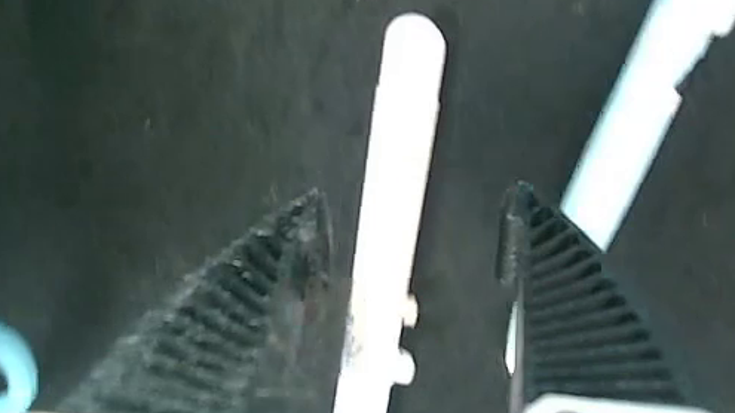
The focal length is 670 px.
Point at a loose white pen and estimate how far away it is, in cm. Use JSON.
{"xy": [395, 152], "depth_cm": 14.4}
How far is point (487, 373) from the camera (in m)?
0.167
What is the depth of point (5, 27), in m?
0.144
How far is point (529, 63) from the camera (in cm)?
14.4
